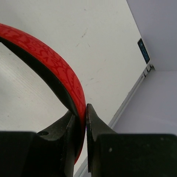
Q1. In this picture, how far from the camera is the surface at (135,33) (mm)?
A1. That's 548 millimeters.

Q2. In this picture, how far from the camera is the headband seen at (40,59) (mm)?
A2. That's 98 millimeters.

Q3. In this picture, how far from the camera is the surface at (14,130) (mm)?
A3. That's 319 millimeters.

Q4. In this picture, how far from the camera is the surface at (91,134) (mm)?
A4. That's 78 millimeters.

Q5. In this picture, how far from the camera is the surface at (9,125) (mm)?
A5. That's 313 millimeters.

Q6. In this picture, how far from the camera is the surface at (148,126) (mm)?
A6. That's 489 millimeters.

